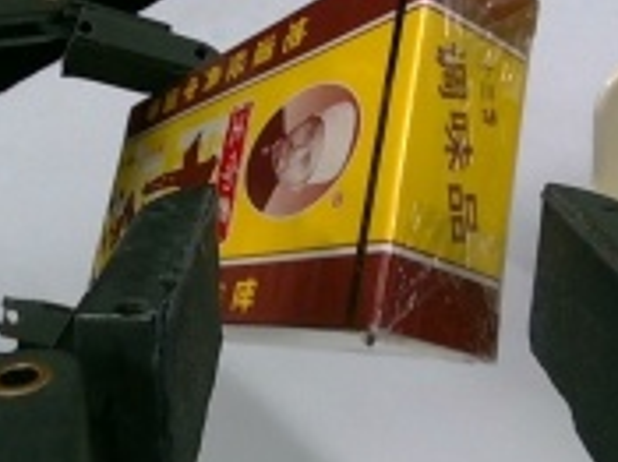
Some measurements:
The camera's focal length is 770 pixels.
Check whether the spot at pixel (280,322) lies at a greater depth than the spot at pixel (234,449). no
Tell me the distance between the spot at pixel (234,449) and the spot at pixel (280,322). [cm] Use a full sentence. The spot at pixel (234,449) and the spot at pixel (280,322) sit about 18.6 centimetres from each other.
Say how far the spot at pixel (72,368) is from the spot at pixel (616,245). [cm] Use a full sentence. The straight-line distance between the spot at pixel (72,368) and the spot at pixel (616,245) is 5.6 centimetres.
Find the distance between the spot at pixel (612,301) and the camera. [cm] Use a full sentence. The distance between the lens and the spot at pixel (612,301) is 7.7 centimetres.
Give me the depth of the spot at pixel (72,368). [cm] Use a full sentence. The photo places the spot at pixel (72,368) at a depth of 6.8 centimetres.
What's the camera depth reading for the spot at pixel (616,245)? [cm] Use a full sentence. Seen from the camera, the spot at pixel (616,245) lies at a depth of 8.1 centimetres.
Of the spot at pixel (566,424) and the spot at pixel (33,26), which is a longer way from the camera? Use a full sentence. Out of the spot at pixel (566,424) and the spot at pixel (33,26), the one further from the camera is the spot at pixel (566,424).
